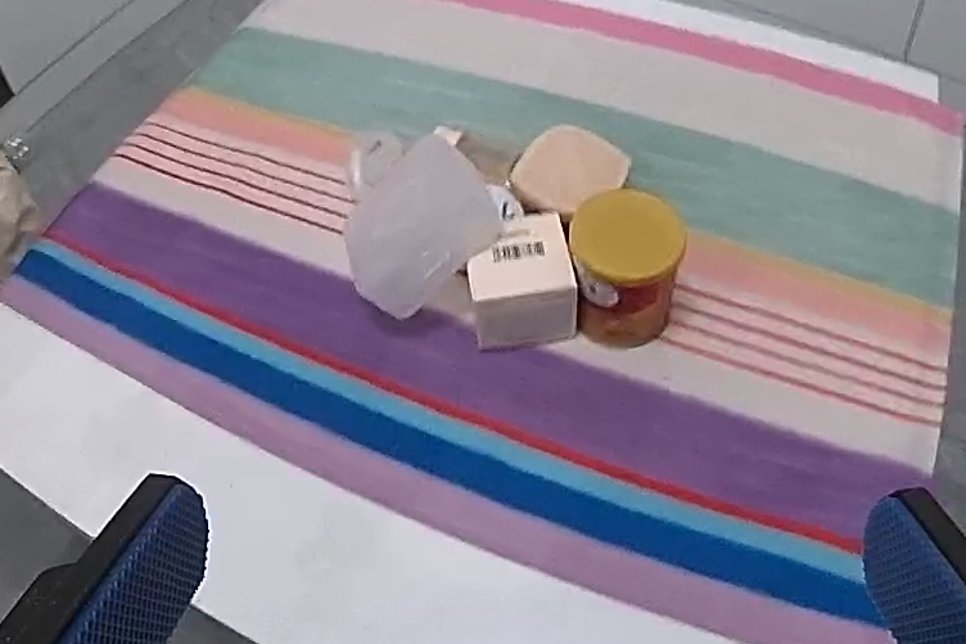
Operator: Find the true width of the yellow-lidded jar. Give it in cm. No need to be exact. Just the number.
Robot: 5
Operator: how long the yellow-lidded jar in real life
Give it in cm. No need to be exact. Just the number.
Robot: 8
Operator: what depth is the striped cloth at
Give it in cm. No need to be exact. Just the number.
Robot: 37
